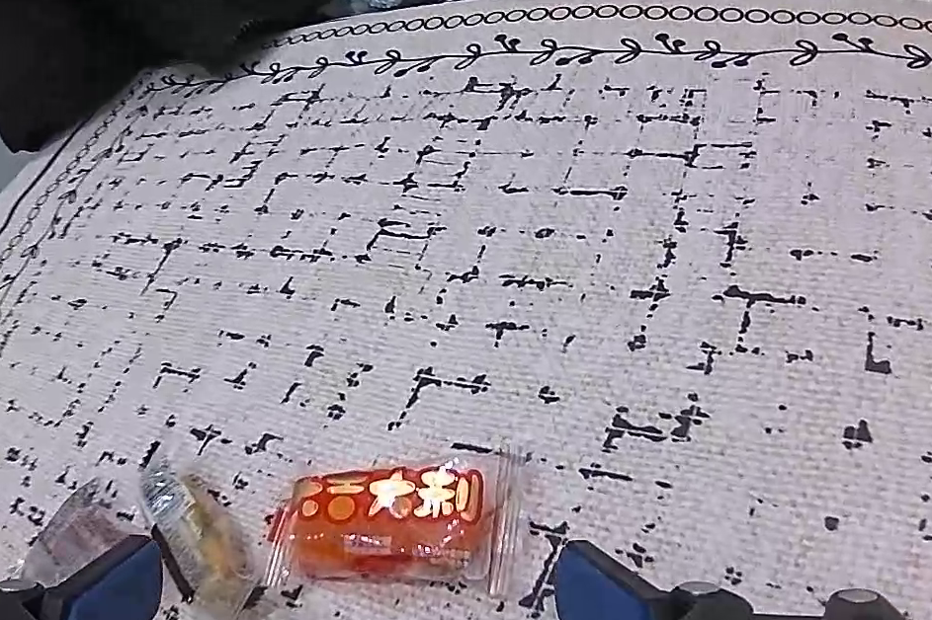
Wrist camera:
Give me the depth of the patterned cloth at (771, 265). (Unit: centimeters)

18.5 cm

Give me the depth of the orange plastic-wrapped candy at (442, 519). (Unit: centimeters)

16.8 cm

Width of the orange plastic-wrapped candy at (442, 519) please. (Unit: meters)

0.028 m

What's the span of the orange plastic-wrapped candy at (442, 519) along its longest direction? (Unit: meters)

0.061 m

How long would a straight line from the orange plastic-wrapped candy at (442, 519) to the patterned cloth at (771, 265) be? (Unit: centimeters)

11.8 cm

